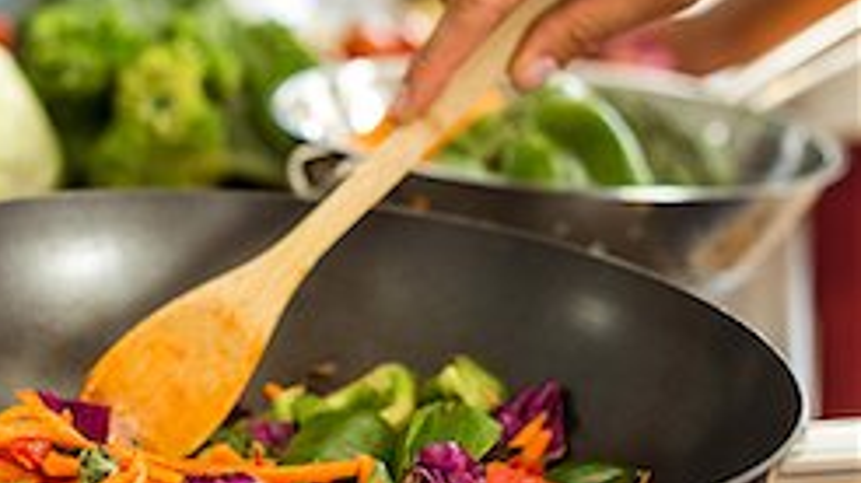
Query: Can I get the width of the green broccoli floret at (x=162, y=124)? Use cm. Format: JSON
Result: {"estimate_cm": 6.7}
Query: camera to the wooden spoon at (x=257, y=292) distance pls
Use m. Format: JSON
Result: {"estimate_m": 1.253}
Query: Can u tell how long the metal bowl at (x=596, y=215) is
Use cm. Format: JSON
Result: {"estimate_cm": 22.7}
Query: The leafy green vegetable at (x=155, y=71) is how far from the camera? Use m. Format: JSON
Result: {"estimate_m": 1.622}
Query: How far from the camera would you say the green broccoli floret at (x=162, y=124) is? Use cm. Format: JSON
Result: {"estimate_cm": 161.1}
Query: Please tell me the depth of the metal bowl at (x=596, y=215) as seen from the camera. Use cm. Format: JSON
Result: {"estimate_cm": 148.3}
